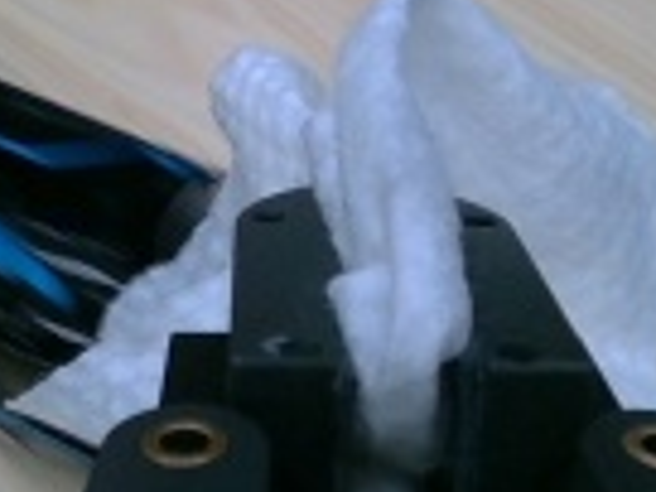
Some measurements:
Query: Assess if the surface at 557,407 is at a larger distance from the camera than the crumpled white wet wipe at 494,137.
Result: No.
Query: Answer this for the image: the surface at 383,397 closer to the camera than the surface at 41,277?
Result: Yes.
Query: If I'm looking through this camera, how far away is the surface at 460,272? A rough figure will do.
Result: About 9 centimetres.
